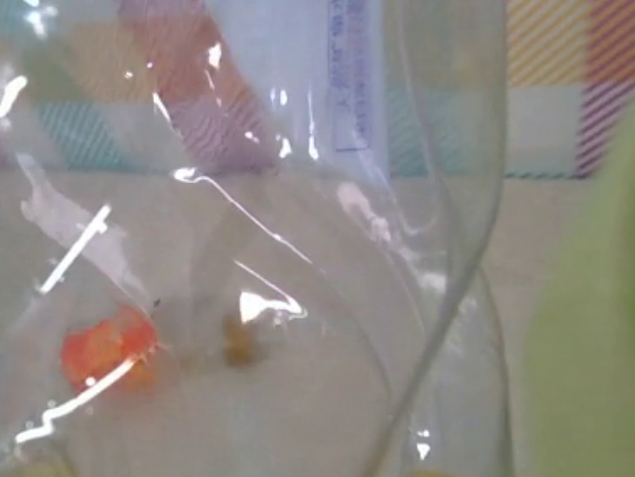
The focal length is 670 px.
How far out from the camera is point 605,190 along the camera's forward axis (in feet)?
0.506

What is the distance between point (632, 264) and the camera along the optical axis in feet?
0.498

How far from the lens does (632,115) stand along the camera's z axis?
167 mm

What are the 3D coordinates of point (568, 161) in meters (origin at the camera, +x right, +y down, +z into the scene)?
(0.198, -0.061, 0.560)

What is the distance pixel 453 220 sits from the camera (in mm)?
568

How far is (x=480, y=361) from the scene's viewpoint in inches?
18.83

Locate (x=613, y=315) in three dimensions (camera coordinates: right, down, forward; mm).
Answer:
(61, 16, 147)

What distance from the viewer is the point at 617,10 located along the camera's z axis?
1.508ft

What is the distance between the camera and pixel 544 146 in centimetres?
55.4

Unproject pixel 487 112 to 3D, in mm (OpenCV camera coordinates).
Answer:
(130, -97, 539)

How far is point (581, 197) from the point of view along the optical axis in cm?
54.4

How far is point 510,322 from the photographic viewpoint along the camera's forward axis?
0.481 meters
